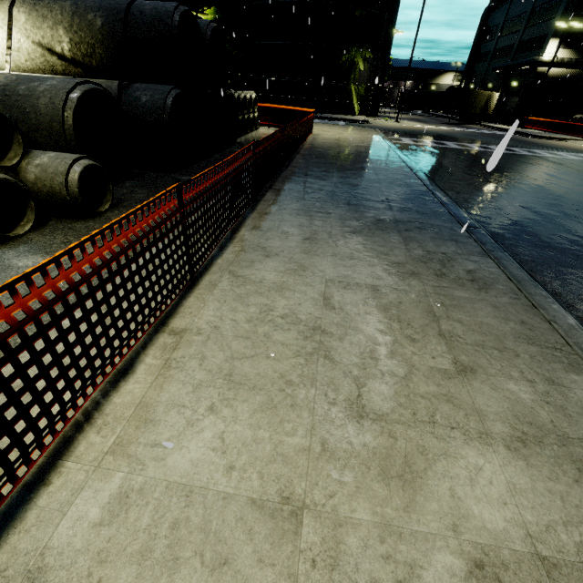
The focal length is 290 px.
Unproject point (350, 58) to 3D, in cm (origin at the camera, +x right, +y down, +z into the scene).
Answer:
(617, -2443, 3059)

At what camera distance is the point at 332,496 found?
170 centimetres

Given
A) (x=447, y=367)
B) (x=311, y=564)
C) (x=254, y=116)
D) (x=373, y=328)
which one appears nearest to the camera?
(x=311, y=564)

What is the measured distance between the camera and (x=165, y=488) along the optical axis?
168 centimetres

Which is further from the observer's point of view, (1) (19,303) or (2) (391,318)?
(2) (391,318)

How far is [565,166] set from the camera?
14477 mm

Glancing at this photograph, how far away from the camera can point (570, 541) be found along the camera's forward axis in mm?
1600

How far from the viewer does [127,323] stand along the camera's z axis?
2338mm

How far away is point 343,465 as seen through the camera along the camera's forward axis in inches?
72.7

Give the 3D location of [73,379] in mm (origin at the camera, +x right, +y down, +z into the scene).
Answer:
(-1401, 565, 1872)

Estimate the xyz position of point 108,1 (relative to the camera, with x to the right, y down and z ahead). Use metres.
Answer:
(-4.62, -7.34, 7.38)

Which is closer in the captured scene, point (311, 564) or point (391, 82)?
point (311, 564)

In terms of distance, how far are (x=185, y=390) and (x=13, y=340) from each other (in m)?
1.86

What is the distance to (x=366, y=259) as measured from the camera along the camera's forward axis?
421 cm

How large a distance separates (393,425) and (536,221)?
24.8 ft

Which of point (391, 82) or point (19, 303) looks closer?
point (19, 303)

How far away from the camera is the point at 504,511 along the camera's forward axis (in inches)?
66.8

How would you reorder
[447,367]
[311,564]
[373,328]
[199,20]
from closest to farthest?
[311,564], [447,367], [373,328], [199,20]

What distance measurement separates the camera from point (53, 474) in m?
1.70

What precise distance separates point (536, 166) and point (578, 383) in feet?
52.8

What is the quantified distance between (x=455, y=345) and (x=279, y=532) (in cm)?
222

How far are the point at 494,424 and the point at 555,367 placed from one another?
1101mm

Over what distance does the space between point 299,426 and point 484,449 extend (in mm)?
1272
